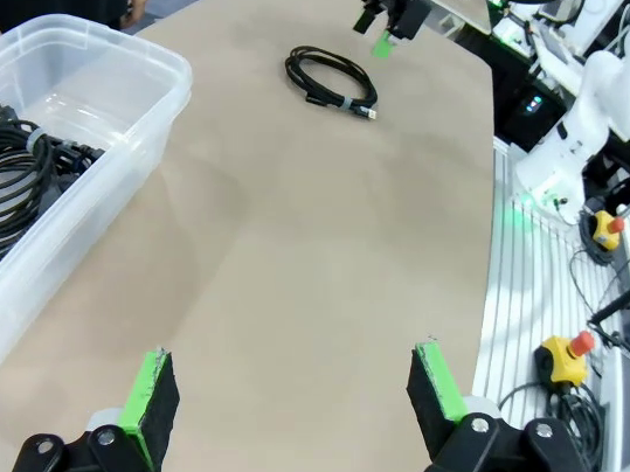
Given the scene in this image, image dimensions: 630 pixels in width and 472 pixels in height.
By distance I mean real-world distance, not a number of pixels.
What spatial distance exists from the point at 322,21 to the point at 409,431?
735mm

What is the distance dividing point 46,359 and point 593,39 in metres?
3.000

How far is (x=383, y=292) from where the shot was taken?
1.423ft

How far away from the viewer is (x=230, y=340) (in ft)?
1.128

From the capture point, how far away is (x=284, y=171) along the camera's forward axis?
483 millimetres

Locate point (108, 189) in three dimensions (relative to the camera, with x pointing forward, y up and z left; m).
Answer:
(0.281, 0.035, 0.149)

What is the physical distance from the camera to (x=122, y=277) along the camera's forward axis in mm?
339

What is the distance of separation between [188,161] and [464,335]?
357mm

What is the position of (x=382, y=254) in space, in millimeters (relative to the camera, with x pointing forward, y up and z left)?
(464, -20, -75)

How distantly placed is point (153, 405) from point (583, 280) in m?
1.014

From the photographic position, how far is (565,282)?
82.4 centimetres

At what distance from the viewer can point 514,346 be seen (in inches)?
26.07

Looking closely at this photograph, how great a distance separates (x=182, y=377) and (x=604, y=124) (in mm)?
950

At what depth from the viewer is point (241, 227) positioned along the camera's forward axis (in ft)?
1.364

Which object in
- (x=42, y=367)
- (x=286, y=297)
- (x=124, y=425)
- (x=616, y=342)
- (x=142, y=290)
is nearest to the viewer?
(x=124, y=425)

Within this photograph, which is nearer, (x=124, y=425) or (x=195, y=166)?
(x=124, y=425)

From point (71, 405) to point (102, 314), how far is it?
0.081 m

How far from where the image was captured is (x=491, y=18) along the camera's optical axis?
6.586 feet

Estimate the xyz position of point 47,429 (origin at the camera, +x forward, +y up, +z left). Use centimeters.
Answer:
(24.5, -14.2, 19.6)

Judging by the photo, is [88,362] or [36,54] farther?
[36,54]

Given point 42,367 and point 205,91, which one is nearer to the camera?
point 42,367

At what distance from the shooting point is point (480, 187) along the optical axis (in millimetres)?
619

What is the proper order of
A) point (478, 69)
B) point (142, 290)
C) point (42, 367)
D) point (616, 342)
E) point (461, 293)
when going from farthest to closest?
point (478, 69)
point (616, 342)
point (461, 293)
point (142, 290)
point (42, 367)
